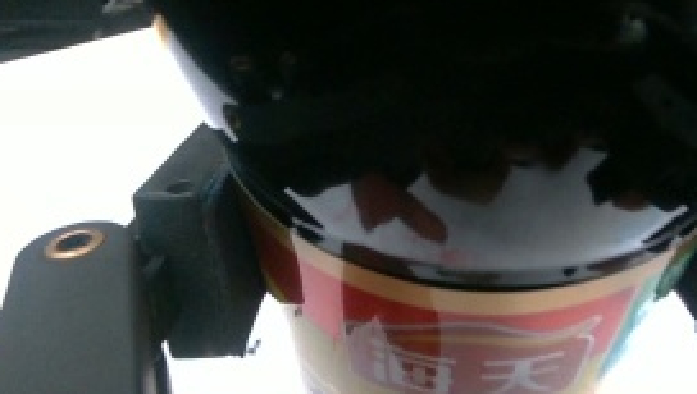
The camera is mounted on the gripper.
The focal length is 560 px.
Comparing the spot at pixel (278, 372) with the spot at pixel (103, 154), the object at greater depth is the spot at pixel (103, 154).
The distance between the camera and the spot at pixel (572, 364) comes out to 7.6cm.
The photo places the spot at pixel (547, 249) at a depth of 6.1cm.
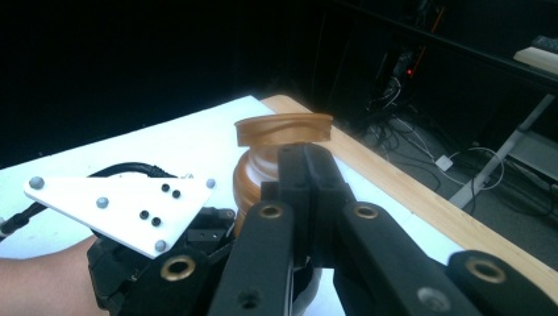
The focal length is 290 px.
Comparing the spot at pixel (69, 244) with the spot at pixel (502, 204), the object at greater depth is the spot at pixel (502, 204).
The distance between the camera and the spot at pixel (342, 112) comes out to 157.2cm.
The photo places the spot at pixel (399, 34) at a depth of 104.3cm.
